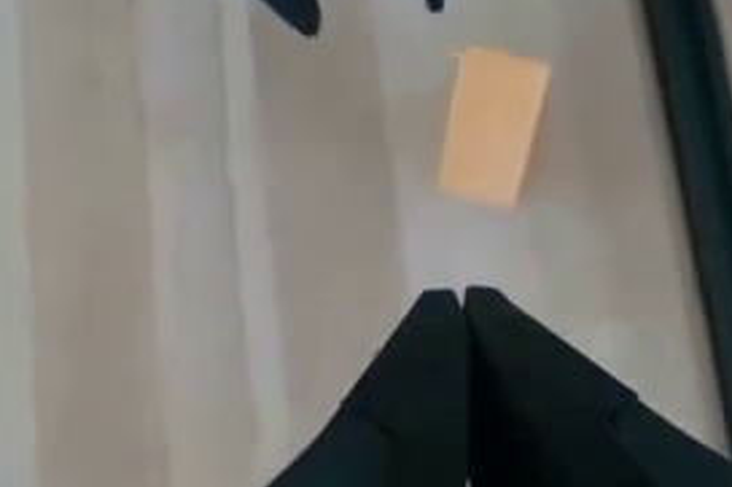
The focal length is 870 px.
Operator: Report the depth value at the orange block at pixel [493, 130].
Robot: Somewhere near 31.9 cm.
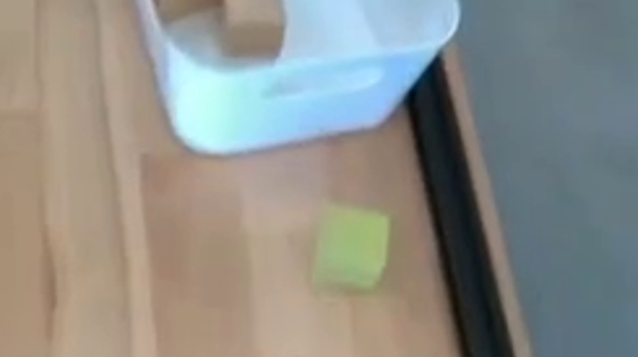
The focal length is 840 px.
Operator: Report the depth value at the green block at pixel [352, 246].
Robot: Somewhere near 40.2 cm.
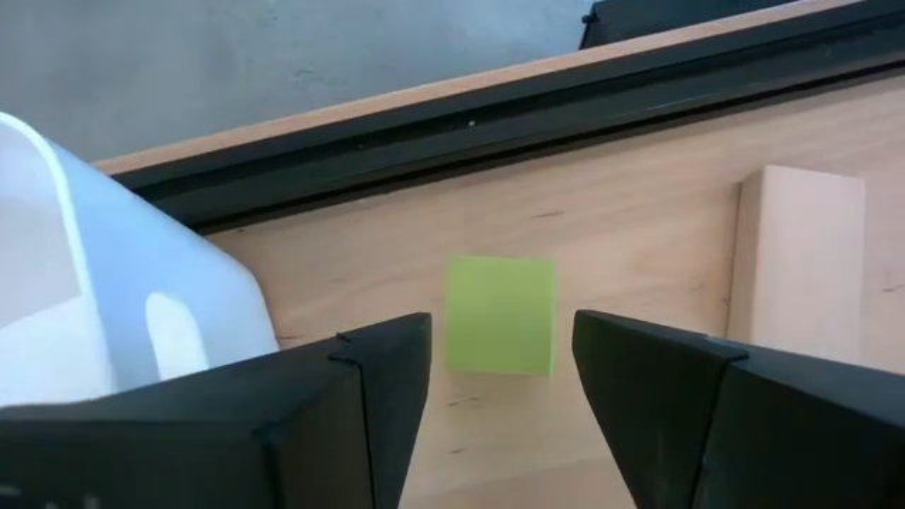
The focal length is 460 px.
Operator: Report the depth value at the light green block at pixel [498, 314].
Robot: Somewhere near 11.8 cm.
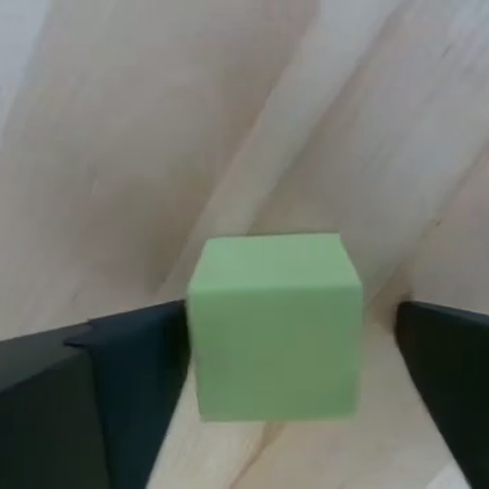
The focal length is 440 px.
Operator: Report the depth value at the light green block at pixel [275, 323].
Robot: Somewhere near 7.7 cm.
